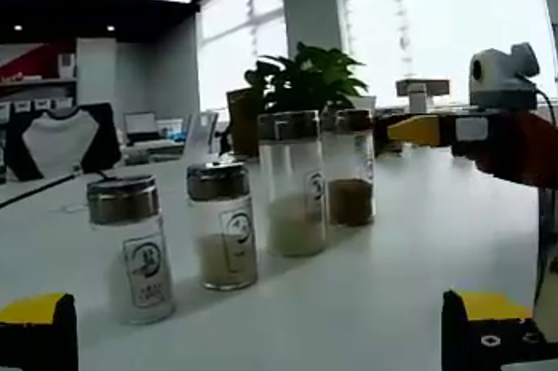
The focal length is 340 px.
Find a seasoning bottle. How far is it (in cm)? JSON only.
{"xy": [216, 184], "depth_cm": 22.2}
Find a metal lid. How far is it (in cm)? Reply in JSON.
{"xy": [128, 199], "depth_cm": 17.7}
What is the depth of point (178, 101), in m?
4.797
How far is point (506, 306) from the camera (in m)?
0.081
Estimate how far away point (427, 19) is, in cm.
212.7
